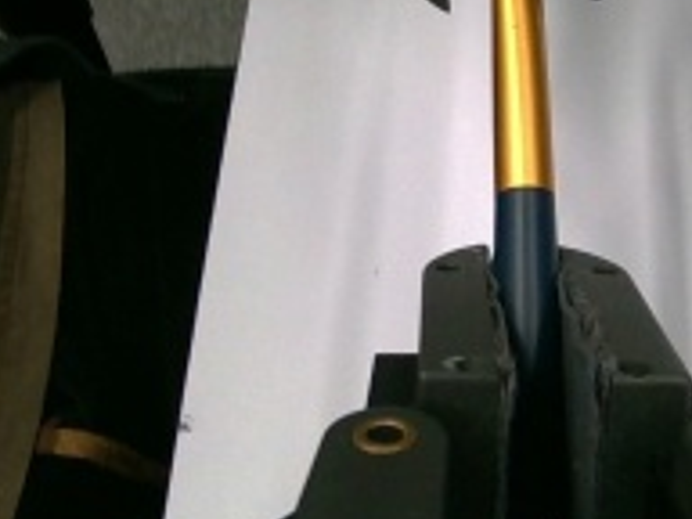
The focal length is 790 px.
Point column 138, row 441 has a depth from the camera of 12.9 inches.
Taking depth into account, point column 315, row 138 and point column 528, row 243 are 5.2 inches apart.
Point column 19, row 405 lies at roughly 11.8 inches from the camera.
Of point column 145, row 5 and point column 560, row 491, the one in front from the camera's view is point column 560, row 491.
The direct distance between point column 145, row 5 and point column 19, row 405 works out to 37.0 inches.
